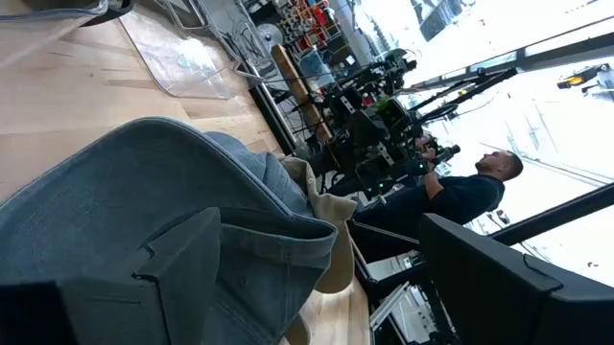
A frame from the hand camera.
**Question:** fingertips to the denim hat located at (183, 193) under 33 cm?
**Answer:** yes

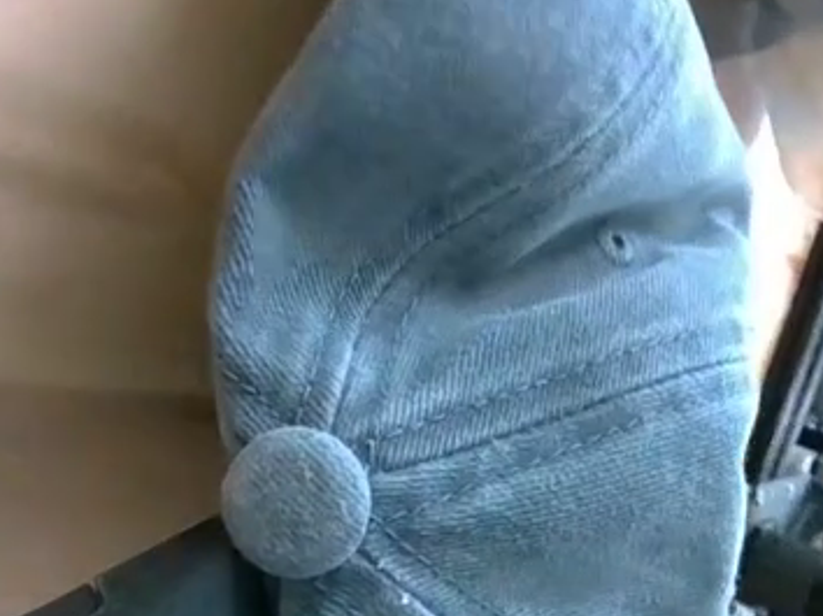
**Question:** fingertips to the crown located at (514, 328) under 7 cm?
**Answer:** yes

